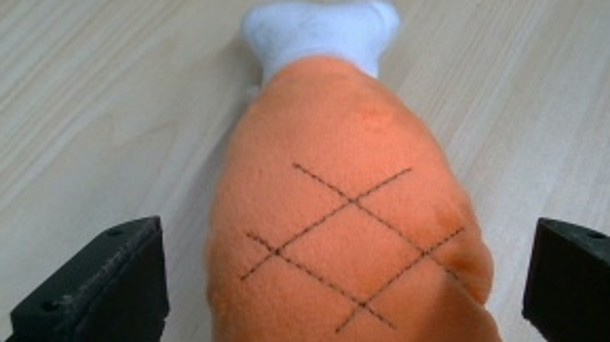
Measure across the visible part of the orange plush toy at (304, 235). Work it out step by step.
Actual span ≈ 6.7 cm
Edges: (209, 238), (479, 231)
Apparent span = sqrt((479 - 209)^2 + (238 - 231)^2) = 270 px
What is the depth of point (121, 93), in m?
0.167
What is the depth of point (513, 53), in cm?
18.5
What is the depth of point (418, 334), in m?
0.102
